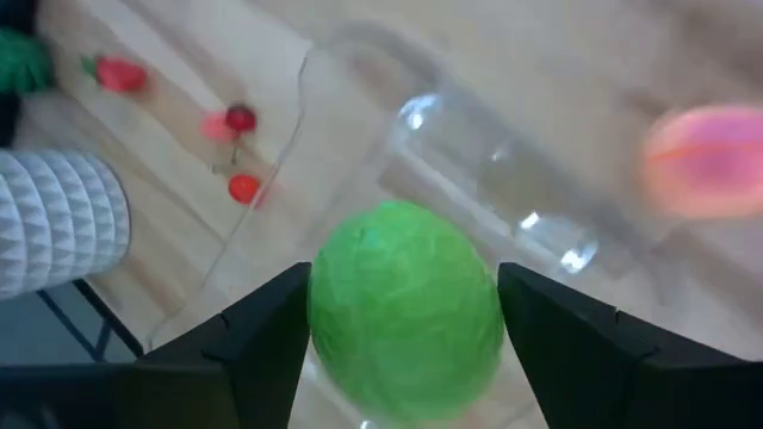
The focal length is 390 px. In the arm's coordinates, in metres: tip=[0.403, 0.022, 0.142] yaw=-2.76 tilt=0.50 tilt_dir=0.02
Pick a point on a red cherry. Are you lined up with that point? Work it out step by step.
Red cherry: at (240, 114)
Going straight down, the gripper lands at: (416, 279)
Error right in the picture ~ -0.194 m
Error up in the picture ~ 0.056 m
Picture right, in the arm's axes = (cos(yaw), sin(yaw)) = (cos(-2.76), sin(-2.76)) = (-0.928, -0.372)
Picture up, in the arm's axes = (-sin(yaw), cos(yaw)) = (0.372, -0.928)
Move = error right * picture right + error up * picture up = -0.194 * (-0.928, -0.372) + 0.056 * (0.372, -0.928) = (0.201, 0.020) m
New position = tip + move = (0.403, 0.022) + (0.201, 0.020) = (0.604, 0.042) m
Length of the move = sqrt(0.201**2 + 0.020**2) = 0.202 m
Lined up (within 0.02 m)? 0.202 >= 0.02, so no
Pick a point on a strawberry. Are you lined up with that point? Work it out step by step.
Strawberry: at (117, 73)
Going straight down, the gripper lands at: (416, 279)
Error right in the picture ~ -0.327 m
Error up in the picture ~ 0.095 m
Picture right, in the arm's axes = (cos(yaw), sin(yaw)) = (cos(-2.76), sin(-2.76)) = (-0.928, -0.372)
Picture up, in the arm's axes = (-sin(yaw), cos(yaw)) = (0.372, -0.928)
Move = error right * picture right + error up * picture up = -0.327 * (-0.928, -0.372) + 0.095 * (0.372, -0.928) = (0.339, 0.033) m
New position = tip + move = (0.403, 0.022) + (0.339, 0.033) = (0.742, 0.055) m
Length of the move = sqrt(0.339**2 + 0.033**2) = 0.341 m
Lined up (within 0.02 m)? 0.341 >= 0.02, so no
